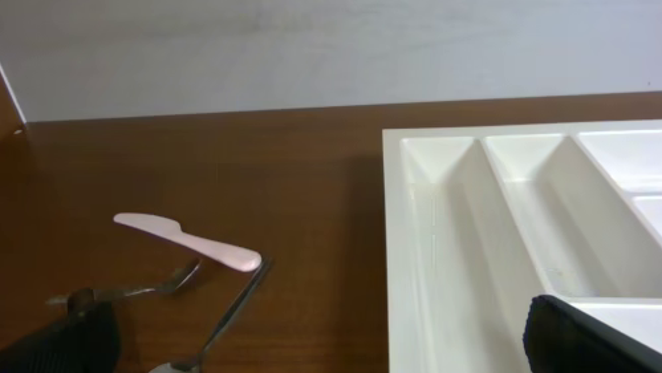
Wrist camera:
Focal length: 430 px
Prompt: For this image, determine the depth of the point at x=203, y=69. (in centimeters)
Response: About 59.9 centimeters

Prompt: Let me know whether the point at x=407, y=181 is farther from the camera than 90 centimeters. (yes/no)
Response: No

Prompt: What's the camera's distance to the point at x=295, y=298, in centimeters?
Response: About 32.6 centimeters

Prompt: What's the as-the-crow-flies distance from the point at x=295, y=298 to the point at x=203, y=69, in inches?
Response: About 15.7 inches

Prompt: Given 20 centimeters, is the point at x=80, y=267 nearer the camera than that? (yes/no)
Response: No

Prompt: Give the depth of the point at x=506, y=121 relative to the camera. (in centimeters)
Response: About 53.3 centimeters

